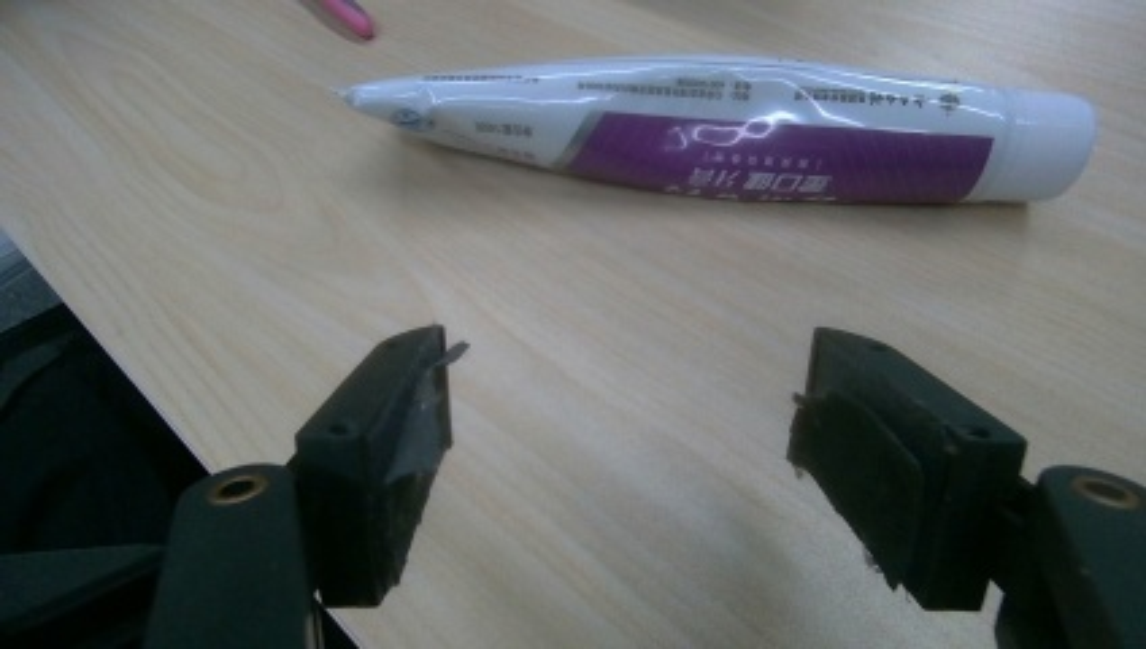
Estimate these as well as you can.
<question>For the toothpaste tube at <741, 128>, is its width over 1.5 cm? Write 1 for yes and 0 for no.</question>
<answer>1</answer>
<question>Looking at this picture, how long is the toothpaste tube at <741, 128>? Tell me briefly.</question>
<answer>18.2 cm, roughly.</answer>
